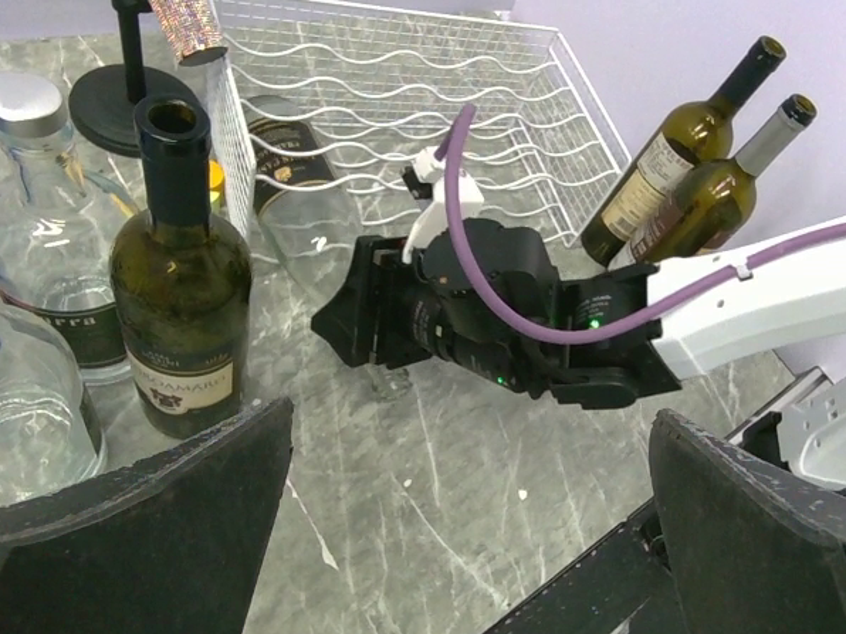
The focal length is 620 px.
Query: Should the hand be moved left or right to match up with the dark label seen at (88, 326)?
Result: That's left.
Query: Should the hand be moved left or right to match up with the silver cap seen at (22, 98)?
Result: That's left.
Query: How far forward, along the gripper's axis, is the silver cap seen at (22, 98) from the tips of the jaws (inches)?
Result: Approximately 7.7 inches.
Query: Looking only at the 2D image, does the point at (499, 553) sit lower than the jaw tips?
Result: Yes.
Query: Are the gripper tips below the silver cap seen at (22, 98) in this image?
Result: Yes.
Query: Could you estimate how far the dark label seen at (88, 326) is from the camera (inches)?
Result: Roughly 15.6 inches from the viewpoint.
